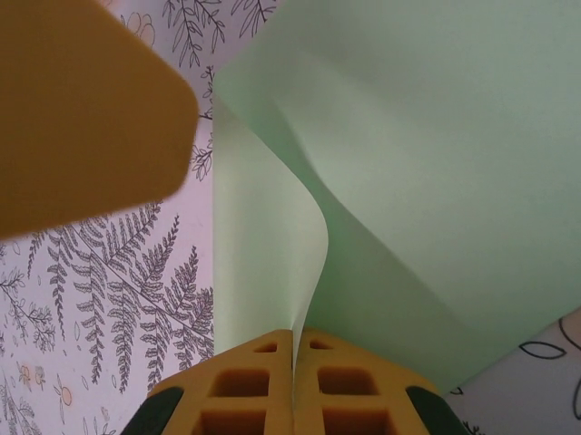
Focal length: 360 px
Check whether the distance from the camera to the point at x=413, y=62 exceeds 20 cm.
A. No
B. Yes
A
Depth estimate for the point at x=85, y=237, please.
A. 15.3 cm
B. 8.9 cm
A
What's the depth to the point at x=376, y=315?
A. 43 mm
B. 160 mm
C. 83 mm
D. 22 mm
C
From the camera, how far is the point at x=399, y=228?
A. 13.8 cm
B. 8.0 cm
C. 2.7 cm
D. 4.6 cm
B
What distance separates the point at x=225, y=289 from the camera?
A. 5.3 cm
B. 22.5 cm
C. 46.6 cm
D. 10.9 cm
D
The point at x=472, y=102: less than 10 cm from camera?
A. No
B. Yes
B
